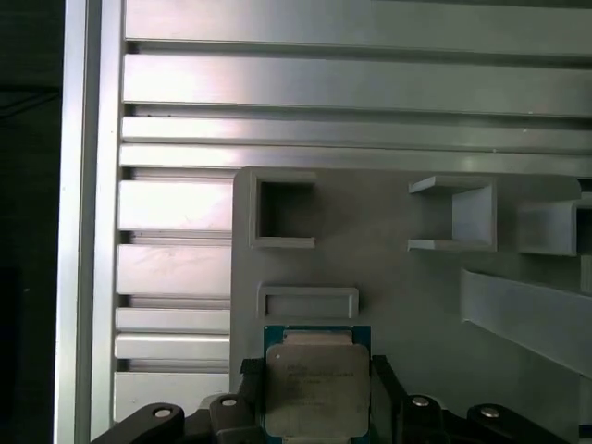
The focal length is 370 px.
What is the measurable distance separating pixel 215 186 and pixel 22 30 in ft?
4.106

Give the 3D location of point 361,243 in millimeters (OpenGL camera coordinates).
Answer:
(41, -11, -224)

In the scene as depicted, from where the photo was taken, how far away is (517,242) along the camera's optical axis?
22.6 centimetres

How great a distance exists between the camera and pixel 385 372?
13.9 centimetres

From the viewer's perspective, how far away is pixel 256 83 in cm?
23.1

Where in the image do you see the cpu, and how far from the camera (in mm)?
(316, 387), 147 mm

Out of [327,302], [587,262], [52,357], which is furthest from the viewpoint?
[52,357]

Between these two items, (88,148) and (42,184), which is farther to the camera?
(42,184)

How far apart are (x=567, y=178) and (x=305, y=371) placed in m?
0.206

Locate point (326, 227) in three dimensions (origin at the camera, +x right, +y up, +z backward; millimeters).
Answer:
(19, -1, -224)

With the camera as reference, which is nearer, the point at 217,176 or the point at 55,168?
the point at 217,176

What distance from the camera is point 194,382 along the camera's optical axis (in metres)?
0.228

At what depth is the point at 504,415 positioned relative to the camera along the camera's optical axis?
0.103 metres

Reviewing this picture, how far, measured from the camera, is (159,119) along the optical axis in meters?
0.230

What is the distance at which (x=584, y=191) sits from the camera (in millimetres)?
237

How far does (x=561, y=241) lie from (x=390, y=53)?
0.492 feet

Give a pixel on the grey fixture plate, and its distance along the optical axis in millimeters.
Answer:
(388, 296), 224 millimeters

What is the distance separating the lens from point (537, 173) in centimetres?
23.4

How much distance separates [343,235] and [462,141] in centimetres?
9.9
